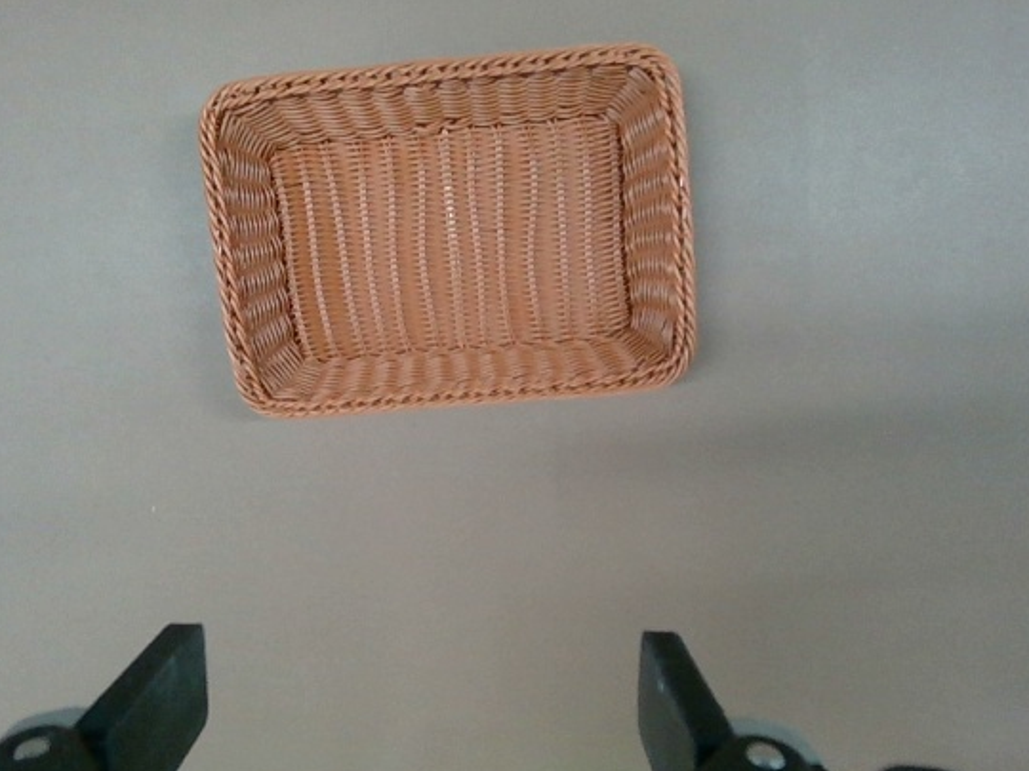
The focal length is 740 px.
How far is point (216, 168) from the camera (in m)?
0.528
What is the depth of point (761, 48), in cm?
56.6
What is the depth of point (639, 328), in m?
0.587
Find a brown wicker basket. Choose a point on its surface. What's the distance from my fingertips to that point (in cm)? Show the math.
Where the fingertips would meet: at (424, 671), depth ≈ 16.4 cm
Brown wicker basket: at (441, 231), depth ≈ 58.7 cm
Ahead = object depth - fingertip depth = 58.7 - 16.4 = 42.3 cm
Right of the fingertips ≈ -1.3 cm
Down from the fingertips ≈ -19.1 cm
Distance = sqrt(ahead^2 + right^2 + down^2) = sqrt(42.3^2 + (-1.3)^2 + (-19.1)^2) = 46.4 cm
